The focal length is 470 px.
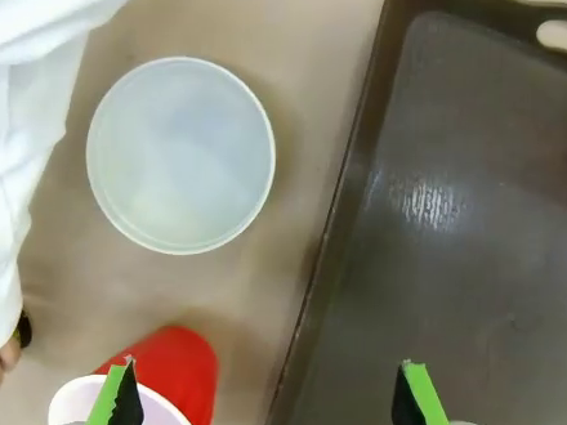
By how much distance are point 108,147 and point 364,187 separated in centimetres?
16.0

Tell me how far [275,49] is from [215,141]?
0.228 ft

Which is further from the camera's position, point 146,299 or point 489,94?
point 146,299

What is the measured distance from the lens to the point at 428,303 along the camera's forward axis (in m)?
0.299

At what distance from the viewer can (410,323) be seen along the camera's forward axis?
30.2 centimetres

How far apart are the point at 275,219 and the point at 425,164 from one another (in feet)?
0.337

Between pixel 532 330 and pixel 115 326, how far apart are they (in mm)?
308

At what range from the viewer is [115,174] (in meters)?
0.274

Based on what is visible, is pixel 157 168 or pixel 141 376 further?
pixel 157 168

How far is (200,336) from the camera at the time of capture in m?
0.322

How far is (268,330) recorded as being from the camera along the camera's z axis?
0.316m

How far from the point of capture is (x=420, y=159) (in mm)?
283

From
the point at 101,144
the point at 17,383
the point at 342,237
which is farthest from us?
the point at 17,383

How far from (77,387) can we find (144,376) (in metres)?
0.038

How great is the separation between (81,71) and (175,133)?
86 millimetres

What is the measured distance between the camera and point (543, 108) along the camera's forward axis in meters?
0.266

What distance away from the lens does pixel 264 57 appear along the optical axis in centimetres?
28.4

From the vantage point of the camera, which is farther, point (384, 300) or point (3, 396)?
point (3, 396)

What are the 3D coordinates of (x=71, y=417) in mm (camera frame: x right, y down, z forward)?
(-120, 117, 229)

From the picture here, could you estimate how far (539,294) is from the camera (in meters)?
0.288

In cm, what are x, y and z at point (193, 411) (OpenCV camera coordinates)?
(-4.9, 11.1, 24.1)

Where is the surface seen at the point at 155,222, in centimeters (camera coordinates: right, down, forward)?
(-8.7, 0.6, 31.1)

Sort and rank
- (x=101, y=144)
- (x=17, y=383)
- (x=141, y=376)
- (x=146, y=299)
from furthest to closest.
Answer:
(x=17, y=383), (x=146, y=299), (x=101, y=144), (x=141, y=376)
